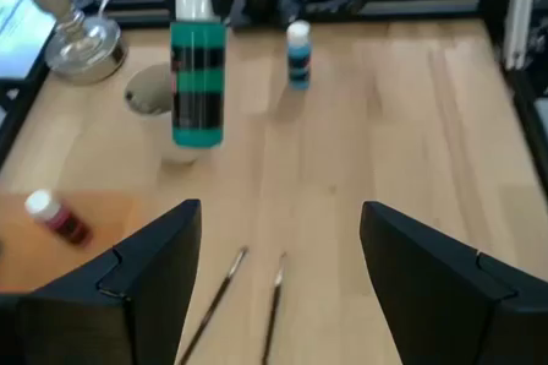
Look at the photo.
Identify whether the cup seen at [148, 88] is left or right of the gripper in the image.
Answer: left
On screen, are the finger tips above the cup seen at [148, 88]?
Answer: no
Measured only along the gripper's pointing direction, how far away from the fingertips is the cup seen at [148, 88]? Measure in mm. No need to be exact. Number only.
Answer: 378
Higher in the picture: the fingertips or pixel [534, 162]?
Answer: pixel [534, 162]
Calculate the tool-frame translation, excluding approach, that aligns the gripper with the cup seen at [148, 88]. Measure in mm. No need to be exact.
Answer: left by 126; down by 40
